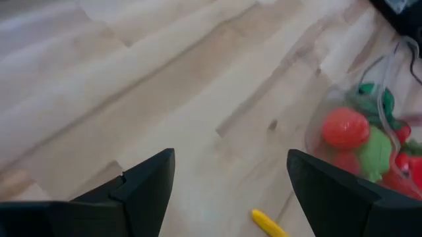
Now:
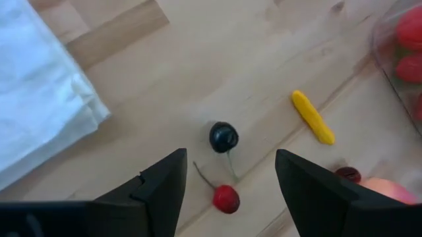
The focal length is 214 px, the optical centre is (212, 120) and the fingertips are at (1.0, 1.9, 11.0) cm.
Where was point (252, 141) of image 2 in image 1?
out of view
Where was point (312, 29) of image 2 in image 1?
[256, 149]
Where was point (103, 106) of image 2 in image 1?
out of view
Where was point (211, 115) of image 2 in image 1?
out of view
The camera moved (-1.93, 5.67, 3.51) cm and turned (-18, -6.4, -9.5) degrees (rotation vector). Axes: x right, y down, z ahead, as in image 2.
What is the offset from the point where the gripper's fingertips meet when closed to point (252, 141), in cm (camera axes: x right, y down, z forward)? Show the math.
Match in image 1: out of view, so can't triangulate
Depth by eye: about 19.1 cm
Right of the camera = (x - centre x) * depth / focal length = (252 - 212) * 19.1 / 214 = 3.6 cm
Down from the camera = (y - centre y) * depth / focal length = (141 - 120) * 19.1 / 214 = 1.9 cm
From the fingertips = (right, down, depth) - fingertips = (3.6, 1.9, 19.1) - (1.0, 1.9, 11.0) = (2.6, 0.0, 8.1) cm
Between the fingers? no
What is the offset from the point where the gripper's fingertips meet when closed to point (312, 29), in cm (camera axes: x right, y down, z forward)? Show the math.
Match in image 1: (256, 149)
Lens distortion: small
With the camera's turn undone = (256, 149) rotated by (18, 6.4, 9.5) degrees = (282, 90)
Disparity in y = 90 - 29 = 61 px
Pixels from centre = 90 - 120 = -30 px
Depth = (focal length * move down - pixels from centre * move ahead) / disparity = (214 * 5.67 - (-30) * 3.51) / 61 = (1213.38 - (-105.3)) / 61 = 1318.68 / 61 = 21.6 cm
Right of the camera = (x - centre x) * depth / focal length = (312 - 212) * 21.6 / 214 = 10.1 cm
Down from the camera = (y - centre y) * depth / focal length = (29 - 120) * 21.6 / 214 = -9.2 cm
From the fingertips = (right, down, depth) - fingertips = (10.1, -9.2, 21.6) - (1.0, 1.9, 11.0) = (9.1, -11.1, 10.6) cm
Between the fingers? no
